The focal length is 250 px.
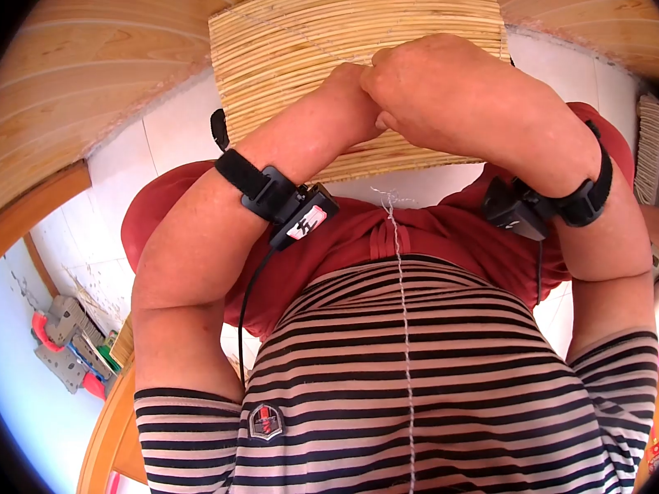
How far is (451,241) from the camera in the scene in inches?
12.39

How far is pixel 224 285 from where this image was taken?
0.218 meters

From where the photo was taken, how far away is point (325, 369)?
0.569 ft

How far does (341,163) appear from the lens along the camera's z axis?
349 millimetres

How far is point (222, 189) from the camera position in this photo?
0.170 meters

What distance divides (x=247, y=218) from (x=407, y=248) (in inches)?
7.45

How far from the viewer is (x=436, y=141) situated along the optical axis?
0.129m

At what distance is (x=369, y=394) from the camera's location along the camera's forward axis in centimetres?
15.6

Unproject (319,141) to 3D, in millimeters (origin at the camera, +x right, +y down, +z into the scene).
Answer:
(-8, -78, 176)

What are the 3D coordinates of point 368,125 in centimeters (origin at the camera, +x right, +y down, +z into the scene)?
(3.2, -10.2, 19.4)

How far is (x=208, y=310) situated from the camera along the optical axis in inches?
8.70

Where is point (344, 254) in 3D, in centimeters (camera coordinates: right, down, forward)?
(1.9, 1.0, 33.0)

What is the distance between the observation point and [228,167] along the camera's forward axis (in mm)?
177

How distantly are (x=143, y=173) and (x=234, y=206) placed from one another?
2.573ft
